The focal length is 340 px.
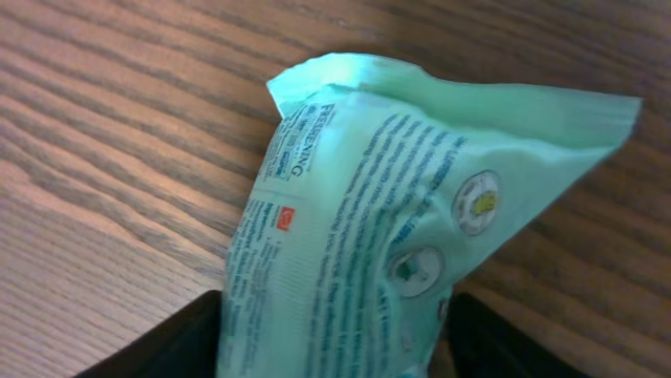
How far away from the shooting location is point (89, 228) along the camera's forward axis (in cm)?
11.8

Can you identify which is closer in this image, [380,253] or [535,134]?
[380,253]

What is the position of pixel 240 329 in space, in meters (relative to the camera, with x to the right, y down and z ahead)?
(-0.023, 0.033, 0.081)

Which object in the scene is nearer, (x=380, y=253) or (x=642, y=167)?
(x=380, y=253)

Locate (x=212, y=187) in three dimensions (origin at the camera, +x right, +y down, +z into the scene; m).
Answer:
(-0.042, -0.001, 0.114)

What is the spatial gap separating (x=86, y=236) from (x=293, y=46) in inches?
3.84

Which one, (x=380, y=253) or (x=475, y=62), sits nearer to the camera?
(x=380, y=253)

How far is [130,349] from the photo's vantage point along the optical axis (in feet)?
0.205

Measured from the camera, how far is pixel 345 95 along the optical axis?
95 mm

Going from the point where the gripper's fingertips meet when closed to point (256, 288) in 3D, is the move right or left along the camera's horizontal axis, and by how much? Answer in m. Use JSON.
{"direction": "left", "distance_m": 0.018}

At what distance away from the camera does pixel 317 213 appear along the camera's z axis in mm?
78

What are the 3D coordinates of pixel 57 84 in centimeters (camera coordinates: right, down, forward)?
(-9.8, -3.7, 11.8)

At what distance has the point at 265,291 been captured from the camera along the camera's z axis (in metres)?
0.080

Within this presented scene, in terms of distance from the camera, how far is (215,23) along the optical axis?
112 millimetres

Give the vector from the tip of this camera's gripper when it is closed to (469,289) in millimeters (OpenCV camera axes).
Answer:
(43, -2, 13)

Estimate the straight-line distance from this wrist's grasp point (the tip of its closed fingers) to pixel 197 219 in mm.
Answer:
56

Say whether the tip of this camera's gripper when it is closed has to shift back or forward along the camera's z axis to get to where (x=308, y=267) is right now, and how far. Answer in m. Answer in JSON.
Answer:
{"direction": "back", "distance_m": 0.019}

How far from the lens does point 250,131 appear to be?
11.2 cm

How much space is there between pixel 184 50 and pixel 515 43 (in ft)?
0.351

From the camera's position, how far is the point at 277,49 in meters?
0.111

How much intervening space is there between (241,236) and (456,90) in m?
0.076

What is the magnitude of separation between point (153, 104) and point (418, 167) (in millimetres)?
92

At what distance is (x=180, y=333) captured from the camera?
71mm

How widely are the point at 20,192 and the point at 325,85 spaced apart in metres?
0.115

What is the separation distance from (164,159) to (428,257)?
0.092 meters
